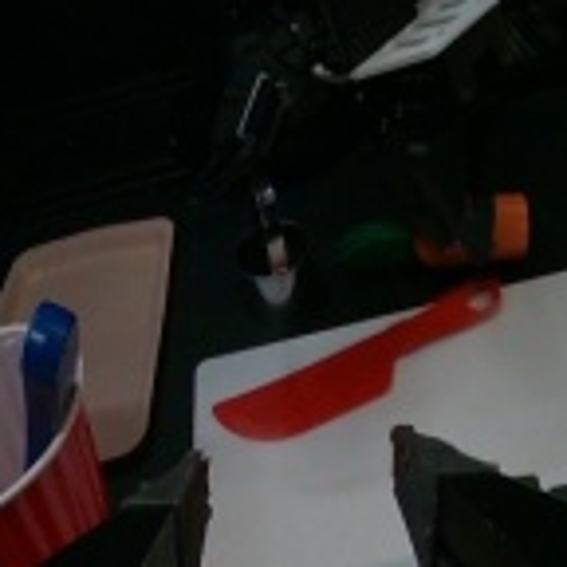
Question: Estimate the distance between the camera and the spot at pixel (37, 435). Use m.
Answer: 0.23

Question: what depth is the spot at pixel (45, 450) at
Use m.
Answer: 0.23

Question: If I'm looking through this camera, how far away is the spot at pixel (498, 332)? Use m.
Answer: 0.36

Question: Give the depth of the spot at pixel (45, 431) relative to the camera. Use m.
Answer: 0.23

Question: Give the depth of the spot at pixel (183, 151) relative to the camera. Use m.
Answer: 0.55

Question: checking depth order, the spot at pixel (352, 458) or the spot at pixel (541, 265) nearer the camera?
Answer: spot at pixel (352, 458)

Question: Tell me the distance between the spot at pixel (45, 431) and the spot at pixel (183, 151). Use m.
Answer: 0.35

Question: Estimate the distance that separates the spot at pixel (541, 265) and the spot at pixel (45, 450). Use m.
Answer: 0.31

